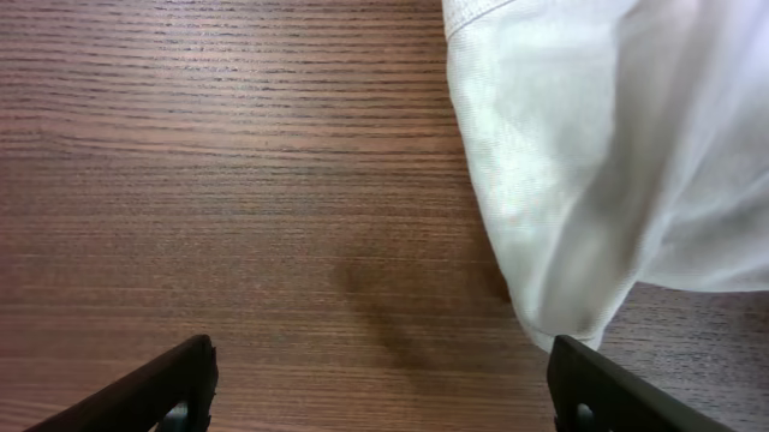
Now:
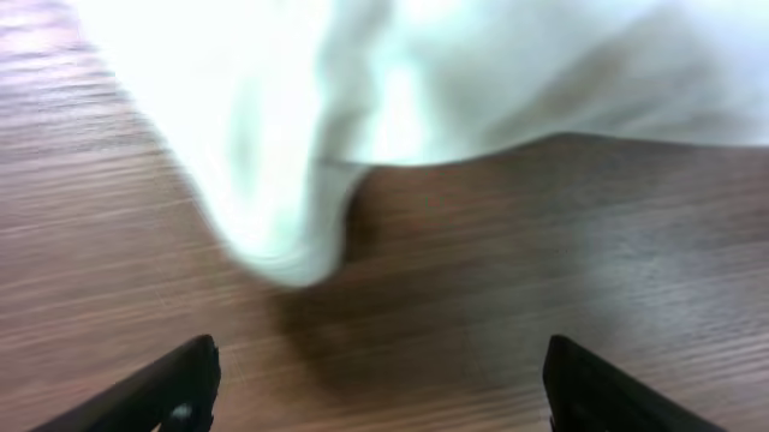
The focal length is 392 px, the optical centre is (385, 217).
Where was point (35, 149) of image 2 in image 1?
[408, 210]
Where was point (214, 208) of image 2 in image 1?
[506, 271]
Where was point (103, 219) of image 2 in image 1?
[430, 262]
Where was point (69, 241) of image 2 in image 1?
[402, 273]
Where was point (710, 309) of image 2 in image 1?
out of view
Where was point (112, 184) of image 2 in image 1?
[445, 241]
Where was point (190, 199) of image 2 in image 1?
[492, 261]
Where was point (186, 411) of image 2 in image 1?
on the gripper
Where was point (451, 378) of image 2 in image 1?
out of view
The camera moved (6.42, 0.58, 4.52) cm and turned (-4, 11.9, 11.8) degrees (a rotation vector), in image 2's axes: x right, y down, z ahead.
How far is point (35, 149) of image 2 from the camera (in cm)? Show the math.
Same point in image 1: (408, 210)
Lens distortion: small
Without the rotation = (408, 210) rotated by (4, -11.9, -11.8) degrees = (322, 186)
Parallax in x = 322 - 35 = 287 px
Pixels from centre = 322 - 385 = -63 px
Depth = (focal length * move right - pixels from centre * move ahead) / parallax = (392 * 6.42 - (-63) * 4.52) / 287 = (2516.64 - (-284.76)) / 287 = 2801.4 / 287 = 9.8 cm
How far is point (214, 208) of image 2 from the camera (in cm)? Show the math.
Same point in image 1: (506, 271)
Lens distortion: small
Without the rotation = (506, 271) rotated by (4, -11.9, -11.8) degrees = (426, 225)
Parallax in x = 426 - 214 = 212 px
Pixels from centre = 426 - 385 = 41 px
Depth = (focal length * move right - pixels from centre * move ahead) / parallax = (392 * 6.42 - 41 * 4.52) / 212 = (2516.64 - 185.32) / 212 = 2331.32 / 212 = 11.0 cm
